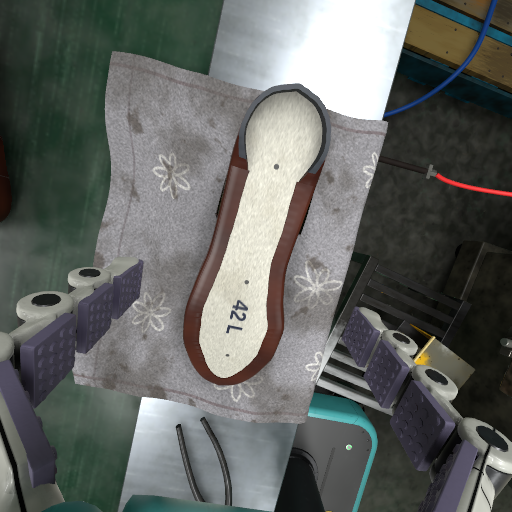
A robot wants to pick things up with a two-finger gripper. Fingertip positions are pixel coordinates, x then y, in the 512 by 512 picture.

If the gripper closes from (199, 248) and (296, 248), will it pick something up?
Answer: Yes

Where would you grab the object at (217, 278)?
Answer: [[194, 268], [286, 281]]

